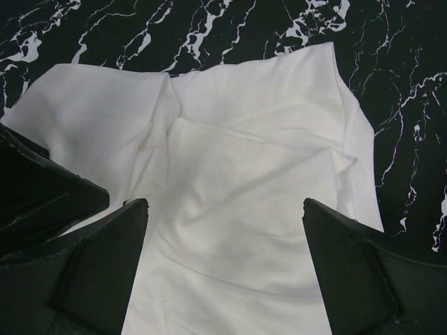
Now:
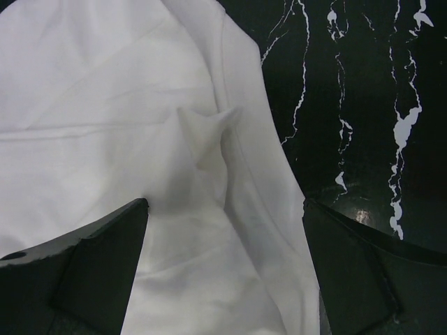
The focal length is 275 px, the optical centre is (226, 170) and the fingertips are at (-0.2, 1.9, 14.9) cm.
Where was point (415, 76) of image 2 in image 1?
out of view
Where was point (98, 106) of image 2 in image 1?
[272, 130]
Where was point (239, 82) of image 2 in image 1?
[359, 145]
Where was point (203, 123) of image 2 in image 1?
[343, 160]
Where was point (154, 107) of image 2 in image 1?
[304, 142]
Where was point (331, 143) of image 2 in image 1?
[402, 198]
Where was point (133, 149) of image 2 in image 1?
[285, 160]
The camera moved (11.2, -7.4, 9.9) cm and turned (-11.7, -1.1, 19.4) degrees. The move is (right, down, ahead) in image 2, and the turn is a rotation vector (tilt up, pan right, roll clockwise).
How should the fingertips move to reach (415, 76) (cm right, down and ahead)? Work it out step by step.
Same point in image 1: out of view, so can't triangulate
Estimated depth: about 17.2 cm
Right of the camera: about 12.0 cm
Down from the camera: about -6.0 cm
Offset = (right, down, depth) - fingertips = (12.0, -6.0, 17.2) - (-0.2, 1.9, 14.9) = (12.2, -7.9, 2.3) cm
Would the fingertips close on that exact spot? no
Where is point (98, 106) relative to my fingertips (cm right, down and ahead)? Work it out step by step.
Same point in image 1: (272, 130)
Lens distortion: small
Without the rotation = (272, 130) rotated by (11.7, 1.1, -19.4) degrees = (253, 56)
Parallax in x = 253 - 98 = 155 px
Pixels from centre = 253 - 226 = 27 px
Depth = (focal length * move right - pixels from centre * move ahead) / parallax = (275 * 11.2 - 27 * 9.9) / 155 = (3080 - 267.3) / 155 = 2812.7 / 155 = 18.1 cm
Right of the camera = (x - centre x) * depth / focal length = (98 - 226) * 18.1 / 275 = -8.4 cm
Down from the camera = (y - centre y) * depth / focal length = (106 - 170) * 18.1 / 275 = -4.2 cm
Offset = (right, down, depth) - fingertips = (-8.4, -4.2, 18.1) - (-0.2, 1.9, 14.9) = (-8.2, -6.1, 3.2) cm
Would the fingertips close on that exact spot? no
